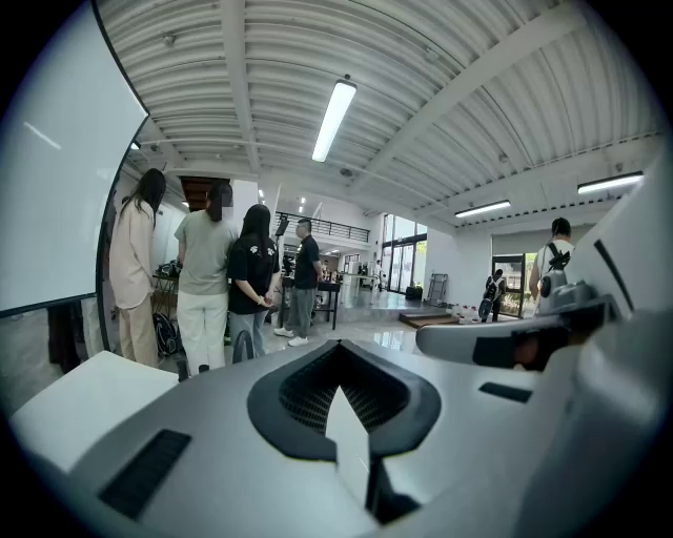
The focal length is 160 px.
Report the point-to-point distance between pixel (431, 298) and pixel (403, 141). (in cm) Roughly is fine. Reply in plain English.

Taking depth into account, pixel (431, 298) and pixel (403, 141) are 485 cm apart.

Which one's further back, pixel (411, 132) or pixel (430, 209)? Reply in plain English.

Seen from the camera, of pixel (411, 132) and pixel (430, 209) the further one is pixel (430, 209).

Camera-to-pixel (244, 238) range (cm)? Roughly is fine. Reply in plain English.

The distance from the camera to pixel (244, 238) is 101 cm.

